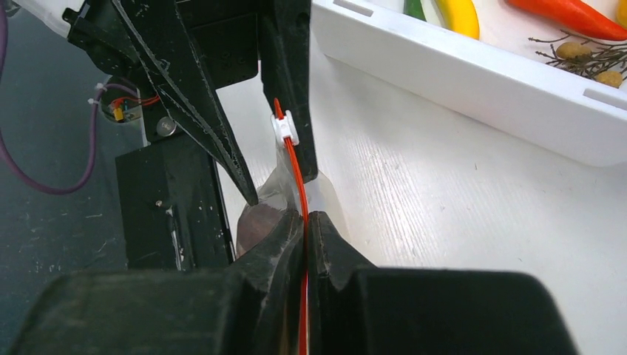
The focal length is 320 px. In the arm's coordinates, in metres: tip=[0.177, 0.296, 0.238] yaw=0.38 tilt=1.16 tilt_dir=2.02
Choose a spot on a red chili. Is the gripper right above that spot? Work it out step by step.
Red chili: at (588, 22)
Going straight down, the gripper lands at: (340, 246)
Error right in the picture ≈ 0.288 m
Error up in the picture ≈ 0.243 m
Picture right, in the arm's axes = (cos(yaw), sin(yaw)) = (cos(0.38), sin(0.38)) = (0.929, 0.371)
Picture up, in the arm's axes = (-sin(yaw), cos(yaw)) = (-0.371, 0.929)
Move = error right × picture right + error up × picture up = 0.288 × (0.929, 0.371) + 0.243 × (-0.371, 0.929) = (0.177, 0.333) m
New position = tip + move = (0.177, 0.296) + (0.177, 0.333) = (0.354, 0.629) m
Distance to move = √(0.177² + 0.333²) = 0.377 m
Lined up (within 0.02 m)? 0.377 ≥ 0.02, so no
